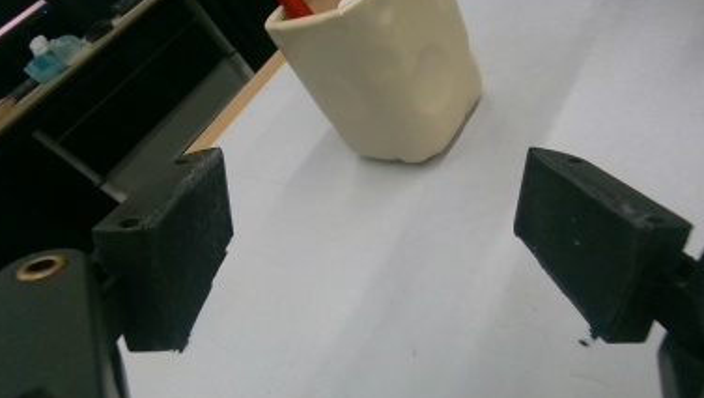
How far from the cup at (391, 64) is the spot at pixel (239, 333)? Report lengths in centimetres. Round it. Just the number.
17

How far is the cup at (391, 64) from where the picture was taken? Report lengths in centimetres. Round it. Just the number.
20

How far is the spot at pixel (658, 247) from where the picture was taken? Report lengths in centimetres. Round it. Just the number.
7

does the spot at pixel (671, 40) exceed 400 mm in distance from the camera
No.

